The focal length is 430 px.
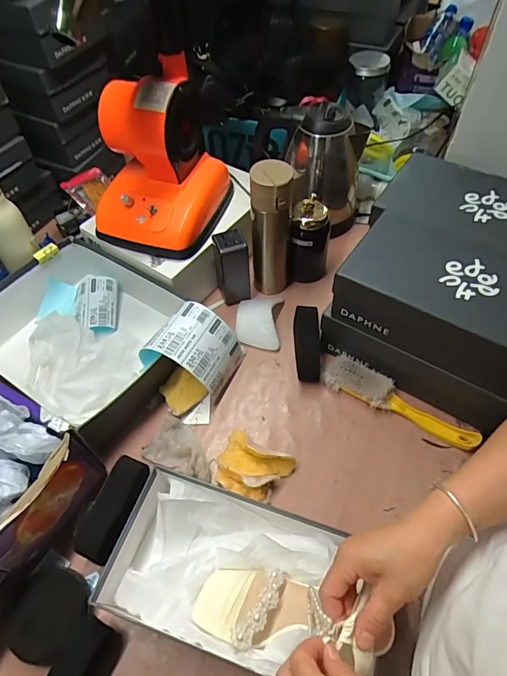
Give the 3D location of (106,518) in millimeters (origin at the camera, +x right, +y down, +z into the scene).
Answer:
(-188, 231, 547)

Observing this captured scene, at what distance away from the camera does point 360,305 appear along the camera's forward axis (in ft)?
1.91

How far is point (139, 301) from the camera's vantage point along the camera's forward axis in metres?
0.79

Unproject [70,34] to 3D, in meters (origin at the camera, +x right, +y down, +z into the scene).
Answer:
(-0.184, -0.305, 0.430)

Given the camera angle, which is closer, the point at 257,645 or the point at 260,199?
the point at 257,645

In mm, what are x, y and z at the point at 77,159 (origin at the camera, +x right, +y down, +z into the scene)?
(-369, -376, 899)

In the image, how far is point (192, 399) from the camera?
26.23 inches

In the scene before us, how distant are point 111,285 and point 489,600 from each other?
2.243ft

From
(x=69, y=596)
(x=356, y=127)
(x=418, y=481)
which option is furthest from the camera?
(x=356, y=127)

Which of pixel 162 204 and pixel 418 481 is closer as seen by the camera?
pixel 418 481

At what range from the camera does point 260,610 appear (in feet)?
1.50

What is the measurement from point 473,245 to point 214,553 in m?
0.53

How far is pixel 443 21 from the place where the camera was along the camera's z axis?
44.63 inches

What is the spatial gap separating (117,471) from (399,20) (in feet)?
4.08

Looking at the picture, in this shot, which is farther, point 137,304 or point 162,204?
point 137,304

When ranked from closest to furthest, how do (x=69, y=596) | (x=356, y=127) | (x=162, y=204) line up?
(x=69, y=596)
(x=162, y=204)
(x=356, y=127)

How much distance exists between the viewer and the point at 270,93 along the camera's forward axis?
0.87 meters

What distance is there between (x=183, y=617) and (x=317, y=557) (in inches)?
6.53

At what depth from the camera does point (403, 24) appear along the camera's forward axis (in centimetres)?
110.8

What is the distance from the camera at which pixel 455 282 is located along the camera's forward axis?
54.3cm

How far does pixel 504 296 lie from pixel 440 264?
0.09 metres

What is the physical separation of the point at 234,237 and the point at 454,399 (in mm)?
413

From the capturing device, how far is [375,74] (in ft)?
3.12
